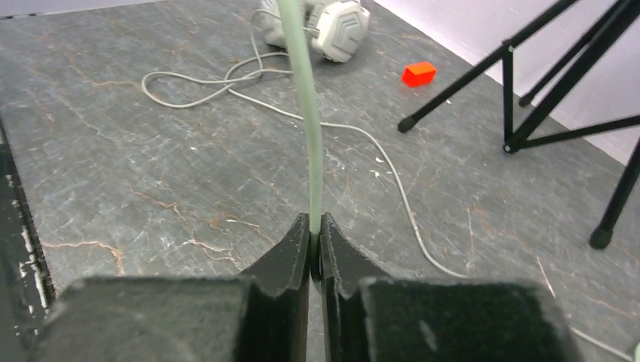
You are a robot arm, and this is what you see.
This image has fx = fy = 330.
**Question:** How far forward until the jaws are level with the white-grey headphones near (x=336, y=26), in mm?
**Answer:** 390 mm

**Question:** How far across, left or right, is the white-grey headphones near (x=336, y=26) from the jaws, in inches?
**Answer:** 1.1 in right

